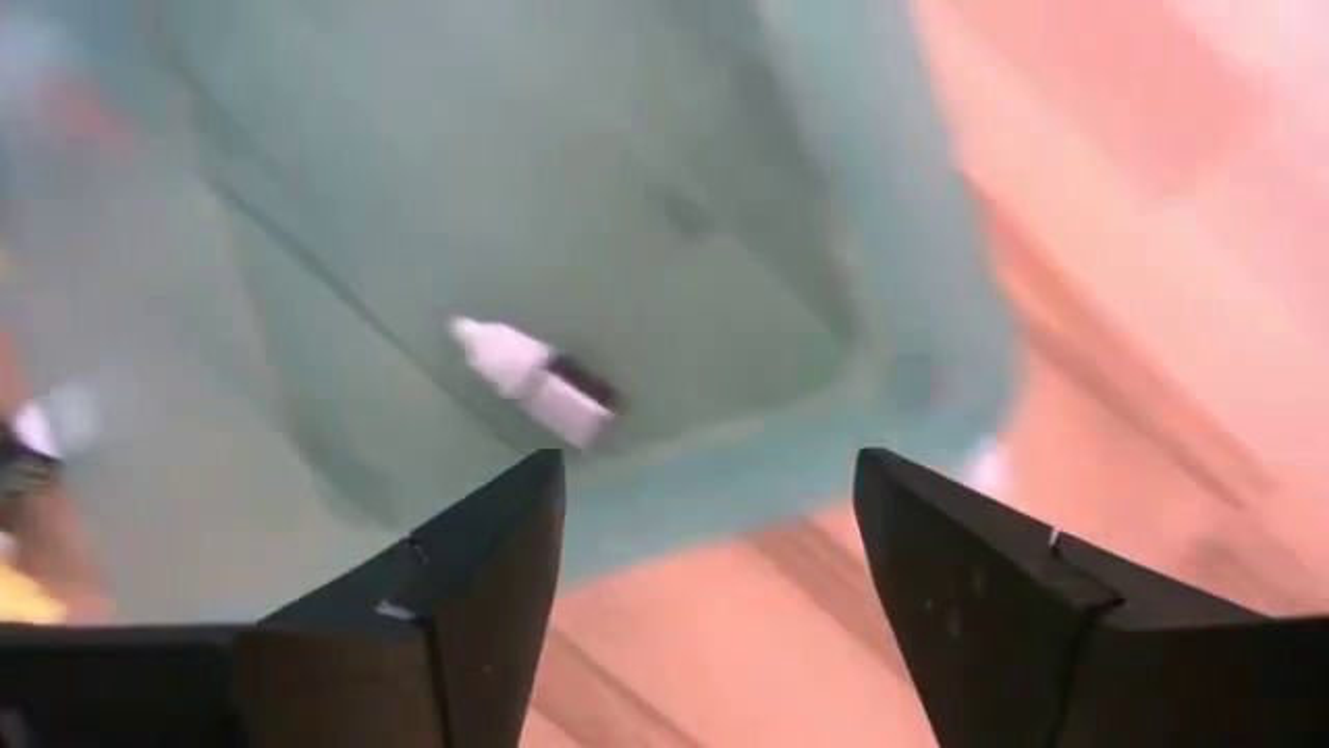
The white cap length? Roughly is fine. 0.06 m
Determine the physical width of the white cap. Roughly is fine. 0.02 m
